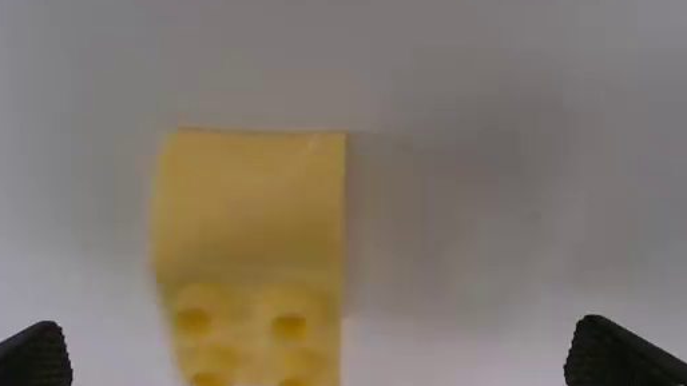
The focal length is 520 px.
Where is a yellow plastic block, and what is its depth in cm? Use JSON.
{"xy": [247, 214], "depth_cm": 8.5}
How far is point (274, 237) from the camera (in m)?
0.085
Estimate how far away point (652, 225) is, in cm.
9.9
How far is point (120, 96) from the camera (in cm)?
9.4
